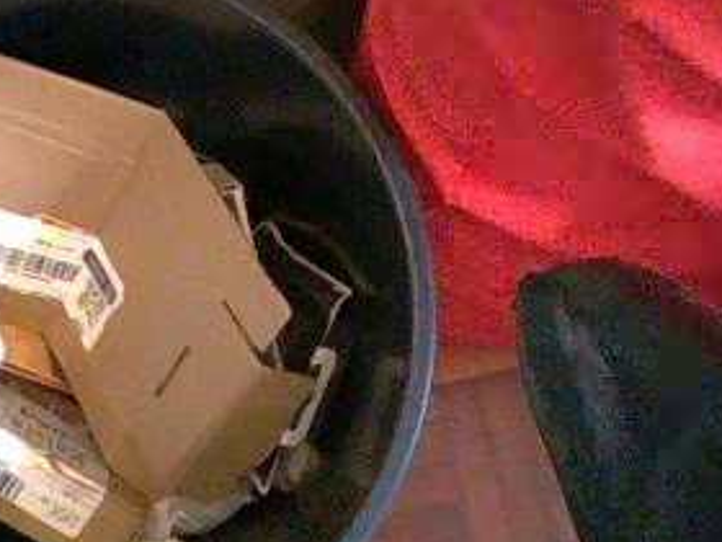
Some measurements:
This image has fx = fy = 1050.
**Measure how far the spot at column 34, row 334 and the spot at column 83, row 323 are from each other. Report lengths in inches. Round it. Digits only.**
1

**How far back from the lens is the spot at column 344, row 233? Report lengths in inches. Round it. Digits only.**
17

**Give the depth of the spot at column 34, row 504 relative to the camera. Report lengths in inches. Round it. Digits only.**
18

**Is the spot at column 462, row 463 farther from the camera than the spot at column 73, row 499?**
Yes.

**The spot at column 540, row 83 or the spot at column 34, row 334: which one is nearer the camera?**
spot at column 540, row 83

